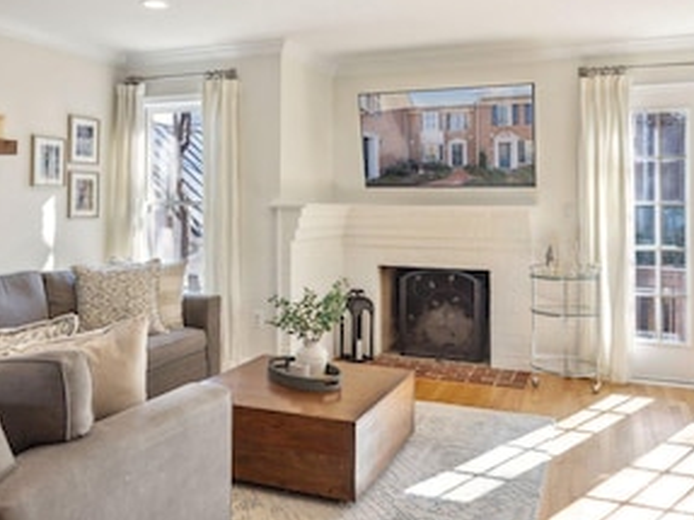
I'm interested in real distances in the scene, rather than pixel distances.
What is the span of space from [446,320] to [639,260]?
1483mm

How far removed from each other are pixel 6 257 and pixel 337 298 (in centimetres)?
227

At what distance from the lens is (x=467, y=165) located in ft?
17.5

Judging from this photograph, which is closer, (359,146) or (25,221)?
(25,221)

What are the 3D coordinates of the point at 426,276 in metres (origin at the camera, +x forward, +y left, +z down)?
(5.65, -0.62, 0.11)

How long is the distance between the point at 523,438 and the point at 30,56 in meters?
3.86

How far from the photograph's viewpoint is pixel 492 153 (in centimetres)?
526

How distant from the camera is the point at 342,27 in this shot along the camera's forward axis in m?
4.40

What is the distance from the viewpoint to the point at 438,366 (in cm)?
544

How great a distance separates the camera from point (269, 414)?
121 inches

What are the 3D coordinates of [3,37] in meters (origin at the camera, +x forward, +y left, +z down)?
(4.13, 2.21, -1.43)

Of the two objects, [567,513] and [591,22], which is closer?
[567,513]

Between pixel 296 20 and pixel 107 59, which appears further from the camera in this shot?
pixel 107 59

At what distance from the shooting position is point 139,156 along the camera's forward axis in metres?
5.18

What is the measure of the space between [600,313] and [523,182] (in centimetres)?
107

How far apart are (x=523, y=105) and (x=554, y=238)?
101cm

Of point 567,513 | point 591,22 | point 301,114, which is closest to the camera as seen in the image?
point 567,513

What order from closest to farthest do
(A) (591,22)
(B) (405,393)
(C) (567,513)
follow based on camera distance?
(C) (567,513) → (B) (405,393) → (A) (591,22)

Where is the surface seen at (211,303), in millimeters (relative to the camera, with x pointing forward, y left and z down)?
(4513, 896, 264)

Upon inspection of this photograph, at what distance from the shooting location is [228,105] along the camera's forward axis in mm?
4913

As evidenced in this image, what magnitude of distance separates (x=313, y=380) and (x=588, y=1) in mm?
2603

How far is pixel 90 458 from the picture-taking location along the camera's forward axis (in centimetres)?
182

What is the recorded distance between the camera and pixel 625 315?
16.5 feet
